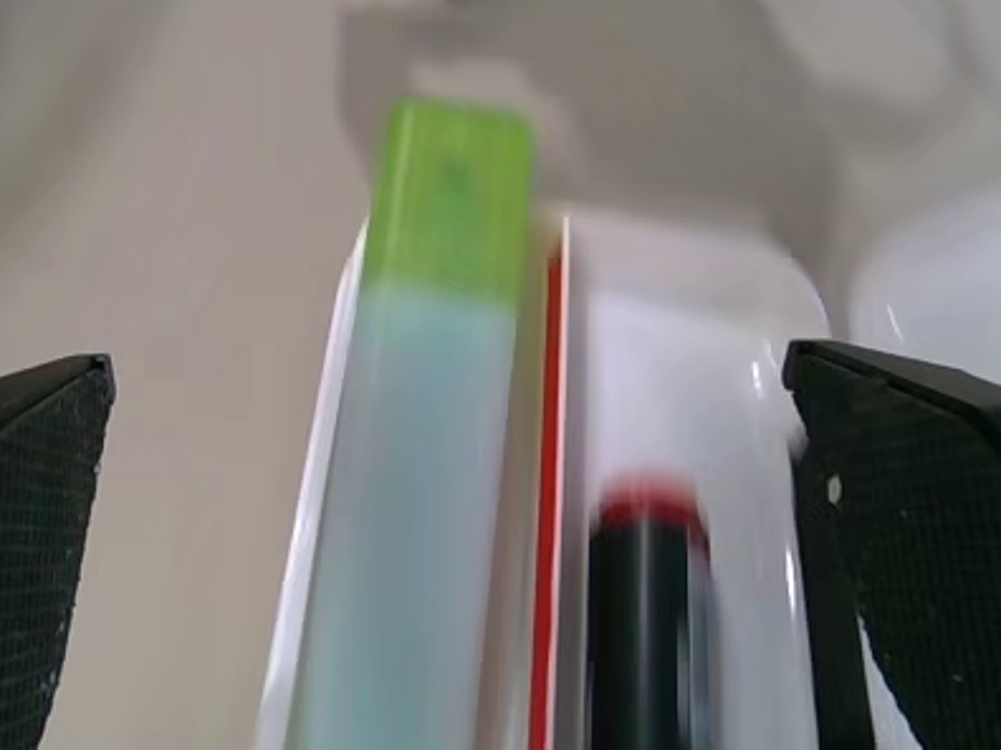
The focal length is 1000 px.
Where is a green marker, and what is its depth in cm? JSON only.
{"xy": [382, 733], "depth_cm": 15.0}
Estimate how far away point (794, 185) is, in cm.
23.1
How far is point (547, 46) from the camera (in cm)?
24.7
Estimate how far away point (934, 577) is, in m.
0.077
